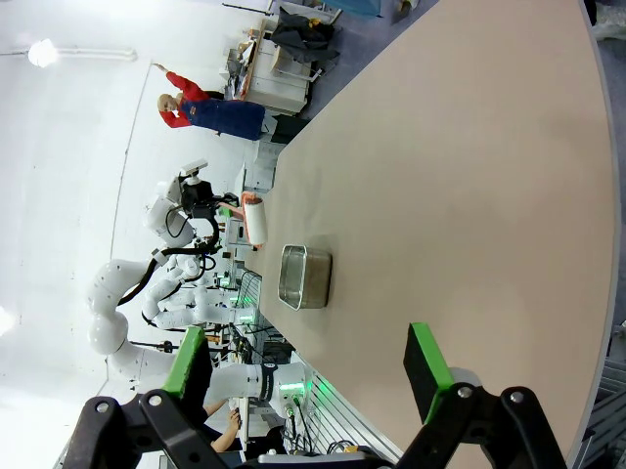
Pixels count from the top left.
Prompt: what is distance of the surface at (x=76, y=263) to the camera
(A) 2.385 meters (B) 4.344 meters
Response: B

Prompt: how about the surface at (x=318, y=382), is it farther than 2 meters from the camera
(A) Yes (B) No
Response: B

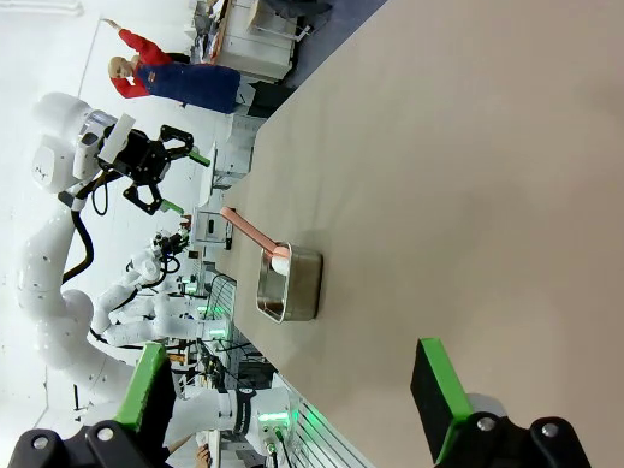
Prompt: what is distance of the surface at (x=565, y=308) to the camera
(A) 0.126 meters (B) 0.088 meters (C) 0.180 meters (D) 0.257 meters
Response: D

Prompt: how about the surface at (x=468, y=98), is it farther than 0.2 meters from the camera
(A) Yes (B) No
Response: A

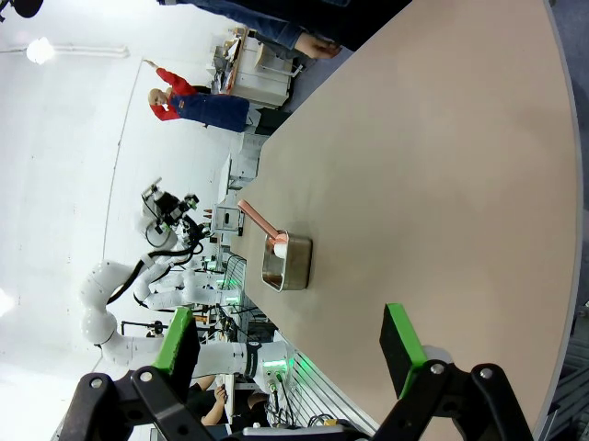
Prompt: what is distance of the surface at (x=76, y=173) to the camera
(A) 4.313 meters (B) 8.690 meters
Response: A

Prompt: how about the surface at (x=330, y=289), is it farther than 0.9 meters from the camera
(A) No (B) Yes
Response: A

